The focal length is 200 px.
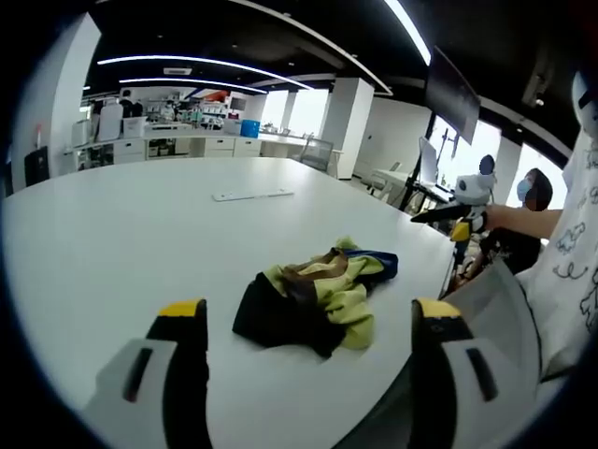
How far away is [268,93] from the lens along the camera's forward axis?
5.813m

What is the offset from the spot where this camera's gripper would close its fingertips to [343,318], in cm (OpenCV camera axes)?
(4.7, 7.3, 9.5)

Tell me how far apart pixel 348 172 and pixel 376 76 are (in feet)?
8.413

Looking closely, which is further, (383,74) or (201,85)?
(201,85)

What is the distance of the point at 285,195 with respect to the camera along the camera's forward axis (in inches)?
26.93

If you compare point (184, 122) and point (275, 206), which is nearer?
point (275, 206)

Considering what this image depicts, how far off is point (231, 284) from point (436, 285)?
0.449 m

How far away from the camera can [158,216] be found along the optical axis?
1.244 ft

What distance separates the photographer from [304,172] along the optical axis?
109.5 centimetres

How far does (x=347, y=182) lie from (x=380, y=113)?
2.239 m

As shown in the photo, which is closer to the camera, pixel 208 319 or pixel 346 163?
pixel 208 319

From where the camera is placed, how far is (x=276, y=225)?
48.0 cm

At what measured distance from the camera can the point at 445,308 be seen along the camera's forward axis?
3.18 inches

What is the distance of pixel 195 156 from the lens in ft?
7.413

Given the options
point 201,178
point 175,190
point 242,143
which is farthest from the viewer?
point 242,143

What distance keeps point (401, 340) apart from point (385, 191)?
8.390 feet

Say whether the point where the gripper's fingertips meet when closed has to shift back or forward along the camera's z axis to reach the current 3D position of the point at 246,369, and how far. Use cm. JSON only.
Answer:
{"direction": "forward", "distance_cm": 4.0}

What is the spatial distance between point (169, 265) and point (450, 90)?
125.7 cm

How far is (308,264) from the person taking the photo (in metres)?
0.313

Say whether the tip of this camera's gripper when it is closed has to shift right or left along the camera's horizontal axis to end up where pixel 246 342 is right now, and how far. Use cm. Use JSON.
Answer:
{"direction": "left", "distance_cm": 7.2}

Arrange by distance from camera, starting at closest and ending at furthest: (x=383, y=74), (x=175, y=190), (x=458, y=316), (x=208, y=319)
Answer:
(x=458, y=316) < (x=208, y=319) < (x=175, y=190) < (x=383, y=74)

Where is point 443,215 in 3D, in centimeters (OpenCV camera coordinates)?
(28.0, -0.7, 33.5)

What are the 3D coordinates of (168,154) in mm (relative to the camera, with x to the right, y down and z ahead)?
(-3299, -1524, 3647)

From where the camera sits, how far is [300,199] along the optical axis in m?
0.686

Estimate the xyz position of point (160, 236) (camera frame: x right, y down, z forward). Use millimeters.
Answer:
(-305, 36, 323)

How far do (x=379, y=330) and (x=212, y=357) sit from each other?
0.238 m

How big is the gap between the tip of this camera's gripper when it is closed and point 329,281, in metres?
0.142
